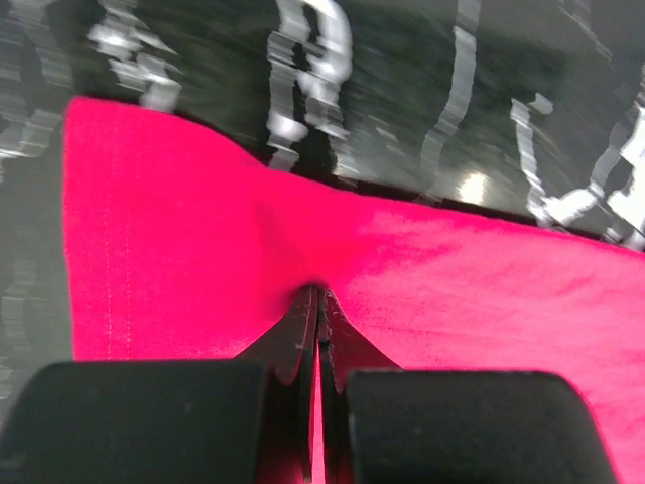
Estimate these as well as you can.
Measured from the camera, the spot at pixel [447, 56] is 12.1cm away.
The spot at pixel [26, 88] and the spot at pixel [28, 426] sit about 11.6cm from each other.
The depth of the spot at pixel [292, 95] is 12.0cm.
The z-distance from the camera to the spot at pixel [71, 291] is 13.4cm.
The spot at pixel [26, 88] appears at a camera distance of 11.0cm.
The spot at pixel [71, 291] and the spot at pixel [447, 56] are 14.7cm apart.
The spot at pixel [194, 233] is at a depth of 12.9cm.
